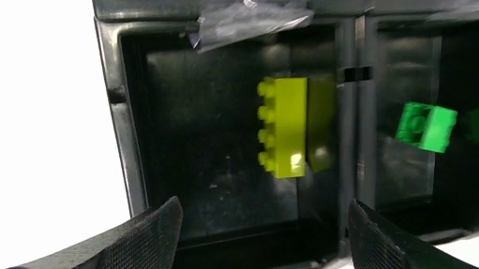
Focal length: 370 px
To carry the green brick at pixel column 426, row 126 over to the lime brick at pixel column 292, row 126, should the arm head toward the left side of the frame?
Yes.
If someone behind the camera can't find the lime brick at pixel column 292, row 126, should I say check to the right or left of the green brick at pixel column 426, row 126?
Left.
